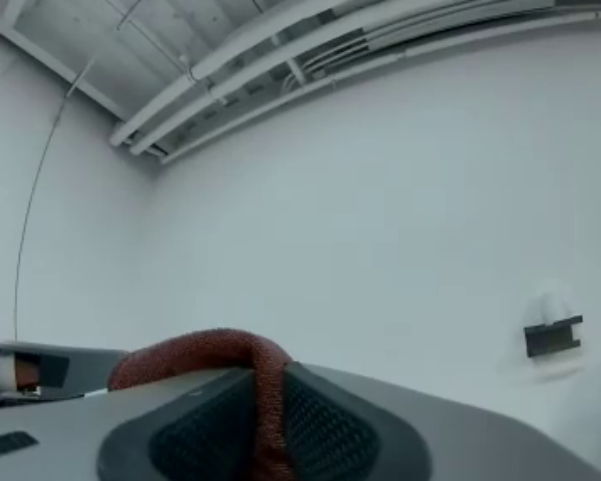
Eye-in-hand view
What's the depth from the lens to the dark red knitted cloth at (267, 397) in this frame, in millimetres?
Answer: 97 millimetres
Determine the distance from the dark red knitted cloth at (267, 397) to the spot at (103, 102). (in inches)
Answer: 90.1 inches
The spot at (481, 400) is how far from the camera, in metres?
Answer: 0.657 metres
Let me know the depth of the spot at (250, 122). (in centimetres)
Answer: 165.0 centimetres
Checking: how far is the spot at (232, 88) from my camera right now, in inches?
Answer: 53.9 inches
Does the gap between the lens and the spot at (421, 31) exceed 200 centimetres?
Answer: No
